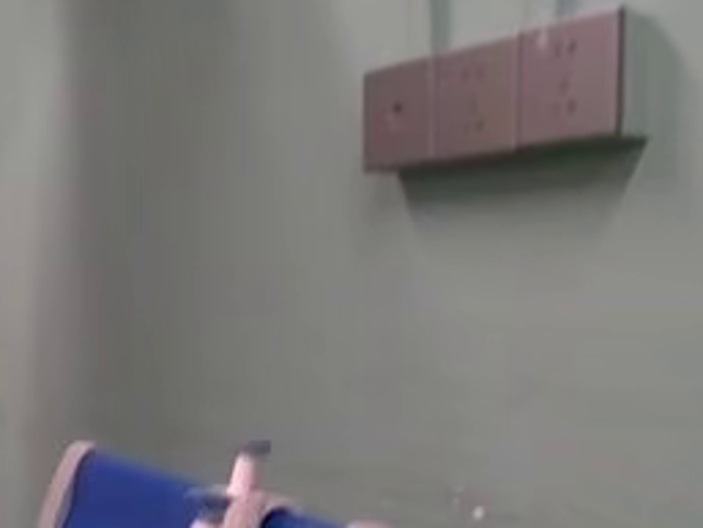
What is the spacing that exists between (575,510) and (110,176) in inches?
31.38

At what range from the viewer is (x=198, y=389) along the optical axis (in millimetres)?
1216

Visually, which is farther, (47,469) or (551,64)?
(47,469)

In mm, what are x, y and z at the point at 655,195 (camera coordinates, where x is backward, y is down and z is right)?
(-789, -45, 209)

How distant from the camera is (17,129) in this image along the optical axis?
1.609m

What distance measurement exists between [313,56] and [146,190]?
332 mm

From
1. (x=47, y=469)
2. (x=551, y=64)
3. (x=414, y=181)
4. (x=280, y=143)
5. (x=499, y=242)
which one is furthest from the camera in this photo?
(x=47, y=469)

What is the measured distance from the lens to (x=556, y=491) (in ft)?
2.742

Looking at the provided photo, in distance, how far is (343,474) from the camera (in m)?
1.022

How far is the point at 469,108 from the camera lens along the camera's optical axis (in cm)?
87.5

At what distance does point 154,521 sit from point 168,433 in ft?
2.278

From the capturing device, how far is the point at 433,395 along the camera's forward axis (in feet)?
3.073

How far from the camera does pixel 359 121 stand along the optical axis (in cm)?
102.5

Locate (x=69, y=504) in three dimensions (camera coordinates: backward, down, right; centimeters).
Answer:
(-64.1, 14.8, -17.4)

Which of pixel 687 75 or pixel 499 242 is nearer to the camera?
pixel 687 75

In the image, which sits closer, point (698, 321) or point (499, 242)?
point (698, 321)

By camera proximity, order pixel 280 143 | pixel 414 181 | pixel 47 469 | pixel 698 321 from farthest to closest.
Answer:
pixel 47 469
pixel 280 143
pixel 414 181
pixel 698 321

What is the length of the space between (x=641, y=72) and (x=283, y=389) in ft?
1.568

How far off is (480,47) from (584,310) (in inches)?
8.57

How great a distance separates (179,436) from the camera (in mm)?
1243

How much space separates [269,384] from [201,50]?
388 mm

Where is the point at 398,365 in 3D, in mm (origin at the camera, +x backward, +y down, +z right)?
(-971, 92, 40)

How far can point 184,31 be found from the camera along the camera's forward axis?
1.258 metres
